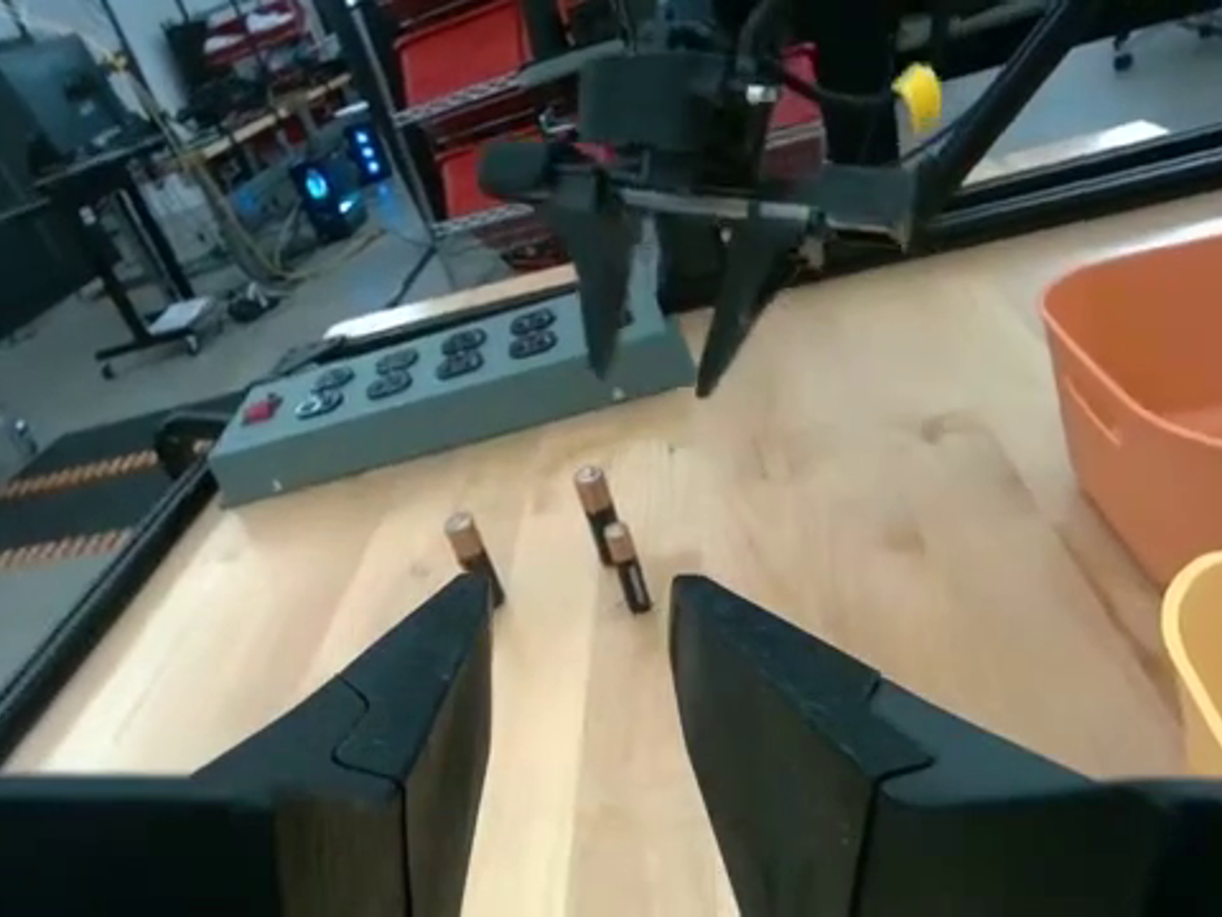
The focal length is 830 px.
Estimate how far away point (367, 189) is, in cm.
569.0
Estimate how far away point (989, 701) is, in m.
0.279
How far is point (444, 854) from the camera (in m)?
0.071
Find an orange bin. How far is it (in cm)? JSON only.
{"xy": [1185, 322], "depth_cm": 33.9}
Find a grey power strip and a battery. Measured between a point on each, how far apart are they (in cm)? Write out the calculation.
Grey power strip: at (490, 378), depth: about 54.0 cm
Battery: at (467, 538), depth: about 38.2 cm
Gap across the image: about 9.1 cm
Depth gap = 54.0 - 38.2 = 15.8 cm
Total distance = sqrt(gap across the image^2 + depth gap^2) = sqrt(9.1^2 + 15.8^2) = 18.2 cm
